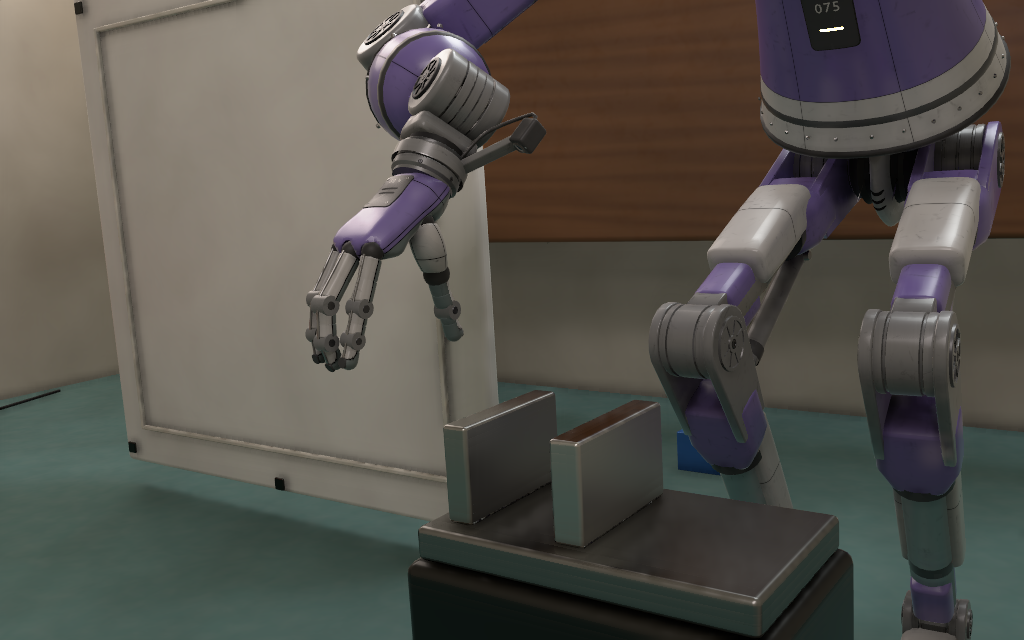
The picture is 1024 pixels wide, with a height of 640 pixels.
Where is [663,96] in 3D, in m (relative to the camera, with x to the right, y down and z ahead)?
(0.322, -0.474, 2.030)

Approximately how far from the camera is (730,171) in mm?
1971

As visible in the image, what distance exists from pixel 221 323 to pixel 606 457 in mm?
1245

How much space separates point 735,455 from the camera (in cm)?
107.1

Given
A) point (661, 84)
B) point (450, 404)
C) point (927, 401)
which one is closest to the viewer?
point (927, 401)

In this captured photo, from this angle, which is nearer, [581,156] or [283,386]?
[283,386]

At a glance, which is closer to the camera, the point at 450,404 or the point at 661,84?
the point at 450,404

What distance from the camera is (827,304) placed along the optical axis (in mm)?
2271

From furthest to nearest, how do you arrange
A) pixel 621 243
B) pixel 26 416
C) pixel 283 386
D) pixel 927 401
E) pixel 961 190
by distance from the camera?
pixel 26 416
pixel 621 243
pixel 283 386
pixel 961 190
pixel 927 401

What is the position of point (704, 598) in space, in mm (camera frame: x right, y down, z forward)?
(131, 190, 653)

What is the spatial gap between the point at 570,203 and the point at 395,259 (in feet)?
2.48

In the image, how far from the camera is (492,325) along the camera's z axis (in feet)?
4.83

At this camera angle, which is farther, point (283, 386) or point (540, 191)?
point (540, 191)

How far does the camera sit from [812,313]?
90.35 inches

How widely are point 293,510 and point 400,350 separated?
48.6cm

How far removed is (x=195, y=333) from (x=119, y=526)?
0.39 metres

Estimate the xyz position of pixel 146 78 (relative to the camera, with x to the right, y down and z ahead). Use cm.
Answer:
(-70.2, -46.4, 183.7)

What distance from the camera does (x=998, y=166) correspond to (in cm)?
114.3

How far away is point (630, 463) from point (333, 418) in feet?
3.25

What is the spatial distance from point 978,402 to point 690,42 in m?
1.01

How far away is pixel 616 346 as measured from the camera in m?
2.62

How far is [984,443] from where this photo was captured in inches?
78.98

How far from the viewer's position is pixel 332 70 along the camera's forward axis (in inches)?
61.22
